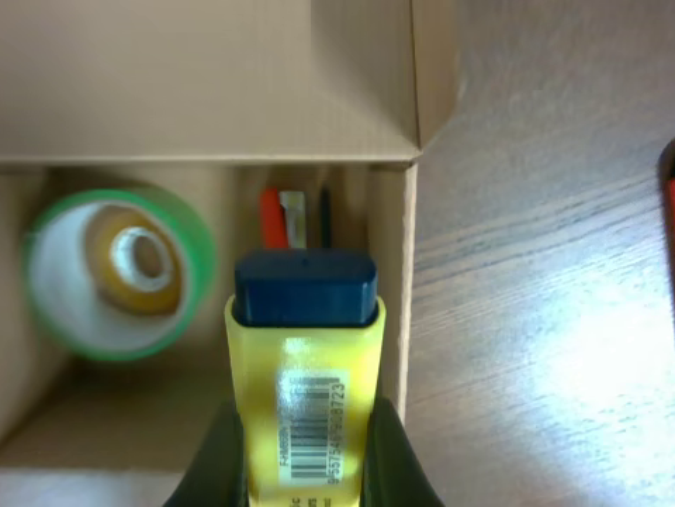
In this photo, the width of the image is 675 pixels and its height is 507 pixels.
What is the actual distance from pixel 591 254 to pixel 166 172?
0.873 feet

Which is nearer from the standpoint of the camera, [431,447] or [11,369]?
[11,369]

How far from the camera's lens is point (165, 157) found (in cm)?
17.1

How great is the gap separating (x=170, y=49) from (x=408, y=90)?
9.5 centimetres

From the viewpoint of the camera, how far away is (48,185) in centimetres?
25.1

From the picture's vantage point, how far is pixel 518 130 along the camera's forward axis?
0.28 m

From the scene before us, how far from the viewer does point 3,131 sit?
0.17 metres

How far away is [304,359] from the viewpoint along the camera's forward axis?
0.248ft

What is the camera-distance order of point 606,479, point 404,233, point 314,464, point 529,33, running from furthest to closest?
1. point 606,479
2. point 529,33
3. point 404,233
4. point 314,464

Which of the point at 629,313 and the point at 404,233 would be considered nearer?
the point at 404,233

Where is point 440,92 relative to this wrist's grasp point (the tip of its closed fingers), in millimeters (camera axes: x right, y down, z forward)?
(44, -94, 75)

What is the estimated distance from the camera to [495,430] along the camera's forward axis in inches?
12.42

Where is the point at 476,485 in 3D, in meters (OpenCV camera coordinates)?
(0.096, 0.161, 0.323)

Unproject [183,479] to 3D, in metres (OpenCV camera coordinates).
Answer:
(-0.021, 0.031, 0.061)

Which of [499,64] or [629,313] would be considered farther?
[629,313]

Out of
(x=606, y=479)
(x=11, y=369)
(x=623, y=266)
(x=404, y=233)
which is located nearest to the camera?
(x=404, y=233)

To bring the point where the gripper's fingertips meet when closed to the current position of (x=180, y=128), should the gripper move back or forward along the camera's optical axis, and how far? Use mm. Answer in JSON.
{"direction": "forward", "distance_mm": 77}

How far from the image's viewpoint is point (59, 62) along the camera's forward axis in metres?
0.17

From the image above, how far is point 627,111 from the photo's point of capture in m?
0.28

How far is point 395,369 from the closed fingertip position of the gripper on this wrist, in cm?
11.4

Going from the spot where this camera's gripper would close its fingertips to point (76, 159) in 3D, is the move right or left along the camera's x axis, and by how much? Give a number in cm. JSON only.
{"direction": "left", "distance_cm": 9.4}

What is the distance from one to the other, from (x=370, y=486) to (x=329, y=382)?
0.057ft

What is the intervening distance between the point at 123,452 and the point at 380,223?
6.66 inches

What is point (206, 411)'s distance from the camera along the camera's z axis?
0.815 ft

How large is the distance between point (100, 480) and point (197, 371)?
98 millimetres

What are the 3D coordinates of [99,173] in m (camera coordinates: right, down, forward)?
(-0.142, -0.047, 0.262)

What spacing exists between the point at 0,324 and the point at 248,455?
19.2 cm
